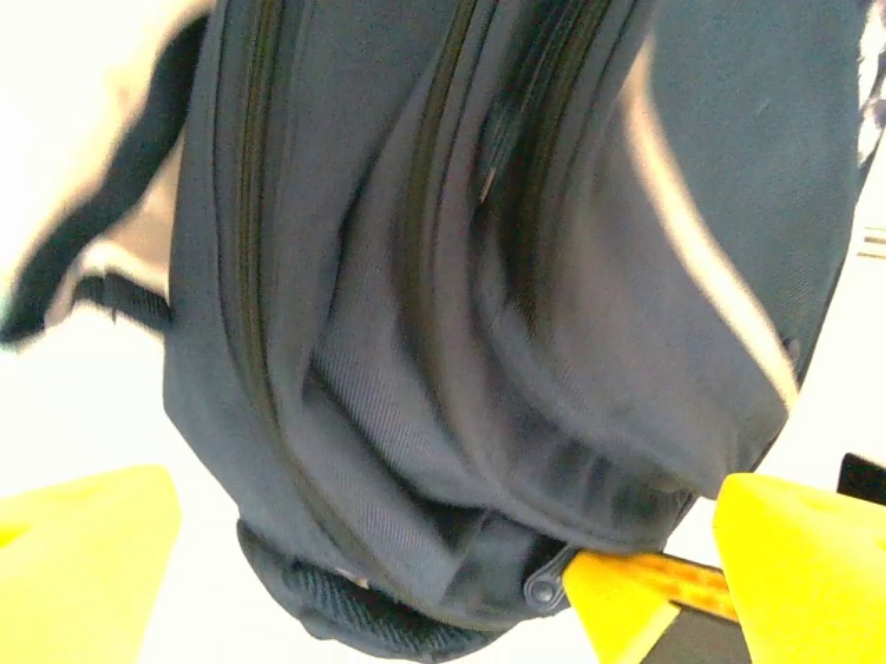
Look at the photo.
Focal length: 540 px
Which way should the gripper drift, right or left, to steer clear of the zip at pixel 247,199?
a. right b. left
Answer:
a
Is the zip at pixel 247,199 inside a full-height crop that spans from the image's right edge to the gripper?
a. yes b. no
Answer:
b
